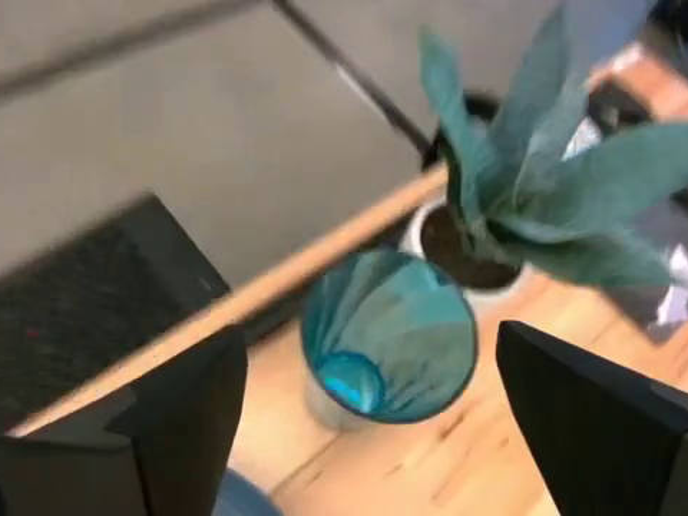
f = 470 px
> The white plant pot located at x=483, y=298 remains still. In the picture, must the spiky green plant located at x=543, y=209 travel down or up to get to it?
down
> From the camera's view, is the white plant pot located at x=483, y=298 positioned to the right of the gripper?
yes
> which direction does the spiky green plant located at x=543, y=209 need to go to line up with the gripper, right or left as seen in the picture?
left
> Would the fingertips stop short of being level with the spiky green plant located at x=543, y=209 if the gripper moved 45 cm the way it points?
no
